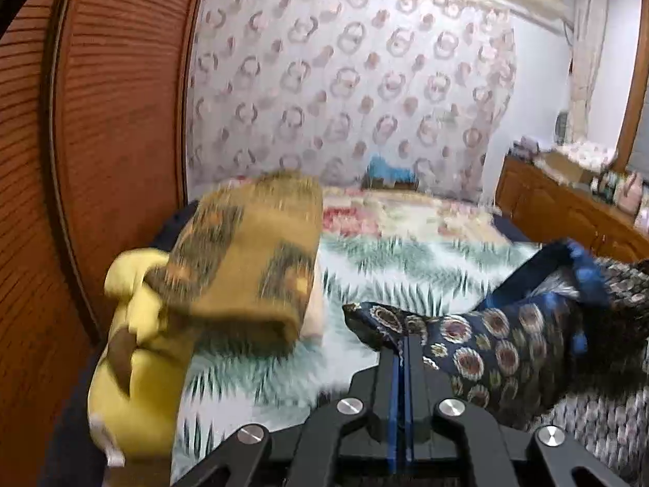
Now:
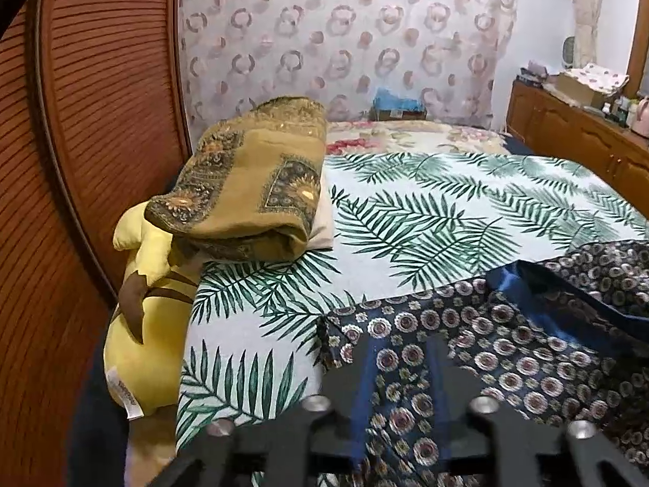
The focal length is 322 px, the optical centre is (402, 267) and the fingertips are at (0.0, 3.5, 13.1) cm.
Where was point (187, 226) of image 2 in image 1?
[185, 302]
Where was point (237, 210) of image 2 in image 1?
[234, 294]
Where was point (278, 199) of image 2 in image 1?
[274, 288]
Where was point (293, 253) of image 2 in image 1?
[285, 339]
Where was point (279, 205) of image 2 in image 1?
[274, 296]
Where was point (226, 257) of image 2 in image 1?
[220, 331]
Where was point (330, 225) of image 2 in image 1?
[321, 315]
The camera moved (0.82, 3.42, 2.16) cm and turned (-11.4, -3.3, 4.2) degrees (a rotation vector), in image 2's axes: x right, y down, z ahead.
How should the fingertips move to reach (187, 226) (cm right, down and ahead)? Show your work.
In image 1: (185, 302)
Lens distortion: large, but it has little effect on this depth
Without the rotation = (185, 302) rotated by (11.4, 3.3, -4.2) degrees = (213, 252)
Disparity in x = 213 - 187 = 26 px
Pixels from centre = 213 - 402 = -189 px
Depth = (focal length × move right - pixels from centre × move ahead) / disparity = (322 × 0.82 - (-189) × 2.16) / 26 = (264.04 - (-408.24)) / 26 = 672.28 / 26 = 25.9 cm
Right of the camera ≈ -20.8 cm
Down from the camera ≈ -3.9 cm
From the fingertips = (right, down, depth) - fingertips = (-20.8, -3.9, 25.9) - (0.0, 3.5, 13.1) = (-20.8, -7.4, 12.8) cm
Between the fingers? no
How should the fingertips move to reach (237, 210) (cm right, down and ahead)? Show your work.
In image 1: (234, 294)
Lens distortion: too large to triangulate
Depth ≈ 28.2 cm
Right of the camera ≈ -16.1 cm
Down from the camera ≈ -5.6 cm
From the fingertips = (right, down, depth) - fingertips = (-16.1, -5.6, 28.2) - (0.0, 3.5, 13.1) = (-16.1, -9.1, 15.1) cm
Between the fingers? no
